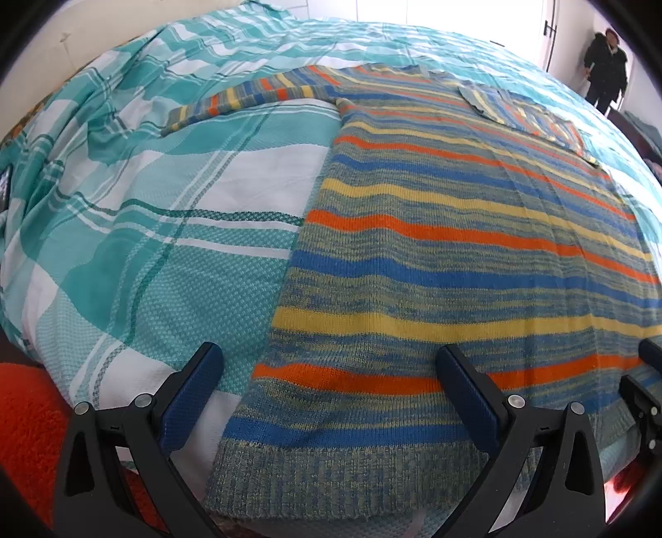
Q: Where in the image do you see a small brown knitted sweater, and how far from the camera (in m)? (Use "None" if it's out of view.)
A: None
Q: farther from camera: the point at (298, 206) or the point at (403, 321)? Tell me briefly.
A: The point at (298, 206) is farther.
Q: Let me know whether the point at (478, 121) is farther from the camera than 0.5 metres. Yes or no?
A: no
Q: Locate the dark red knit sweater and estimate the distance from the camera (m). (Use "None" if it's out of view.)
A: None
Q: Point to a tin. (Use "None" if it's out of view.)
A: None
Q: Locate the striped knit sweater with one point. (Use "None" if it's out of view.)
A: (455, 257)
